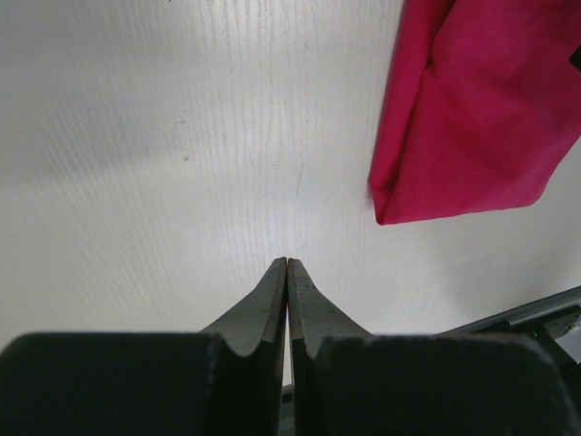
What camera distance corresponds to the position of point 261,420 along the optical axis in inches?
2.43

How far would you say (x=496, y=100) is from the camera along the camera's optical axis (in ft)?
0.777

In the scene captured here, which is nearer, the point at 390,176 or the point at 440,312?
the point at 390,176

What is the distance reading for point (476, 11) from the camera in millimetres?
201

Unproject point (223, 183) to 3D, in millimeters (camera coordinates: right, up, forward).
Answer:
(-43, 22, 242)

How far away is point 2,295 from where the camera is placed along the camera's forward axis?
23.8 cm

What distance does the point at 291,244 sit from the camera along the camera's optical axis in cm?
29.3

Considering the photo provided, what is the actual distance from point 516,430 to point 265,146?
0.219m

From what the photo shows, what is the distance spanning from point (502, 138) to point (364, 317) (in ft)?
0.720

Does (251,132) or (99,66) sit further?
(251,132)

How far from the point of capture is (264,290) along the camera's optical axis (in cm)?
10.6

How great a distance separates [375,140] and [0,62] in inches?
8.25

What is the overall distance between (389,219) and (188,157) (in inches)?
5.94

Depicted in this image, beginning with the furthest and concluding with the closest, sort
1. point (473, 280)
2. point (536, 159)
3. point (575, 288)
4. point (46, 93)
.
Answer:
point (575, 288), point (473, 280), point (536, 159), point (46, 93)

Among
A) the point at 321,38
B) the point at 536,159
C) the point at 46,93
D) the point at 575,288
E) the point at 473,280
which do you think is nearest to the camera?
the point at 46,93

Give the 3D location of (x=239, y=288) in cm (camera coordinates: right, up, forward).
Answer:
(-4.1, -5.7, 30.5)

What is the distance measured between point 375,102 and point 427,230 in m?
0.145

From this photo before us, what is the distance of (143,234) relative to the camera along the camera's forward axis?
245 mm

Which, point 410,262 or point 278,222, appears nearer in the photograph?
point 278,222

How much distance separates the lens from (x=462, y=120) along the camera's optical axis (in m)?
0.245

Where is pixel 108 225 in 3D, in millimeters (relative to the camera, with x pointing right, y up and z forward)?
(-113, -5, 233)

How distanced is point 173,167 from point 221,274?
99 mm

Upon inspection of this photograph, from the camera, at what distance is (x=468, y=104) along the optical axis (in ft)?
0.781
